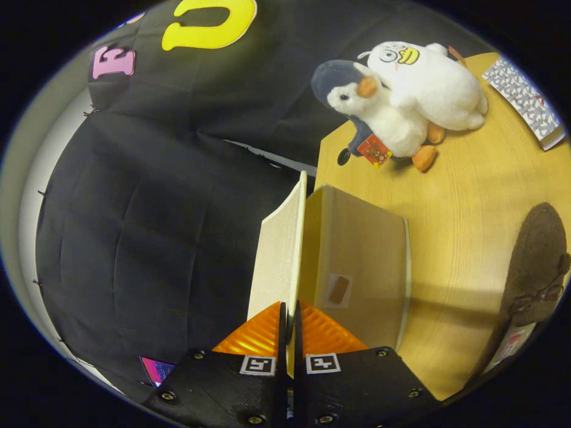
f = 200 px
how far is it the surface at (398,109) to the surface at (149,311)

99.9 cm

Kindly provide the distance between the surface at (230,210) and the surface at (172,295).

46.9 cm

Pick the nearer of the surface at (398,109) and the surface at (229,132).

the surface at (398,109)

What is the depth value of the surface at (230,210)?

76.7 cm

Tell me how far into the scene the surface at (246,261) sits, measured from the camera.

75.7 cm

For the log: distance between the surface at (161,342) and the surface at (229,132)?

107.9 cm

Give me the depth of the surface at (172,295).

61.8 cm

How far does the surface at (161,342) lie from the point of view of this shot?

52.7 cm

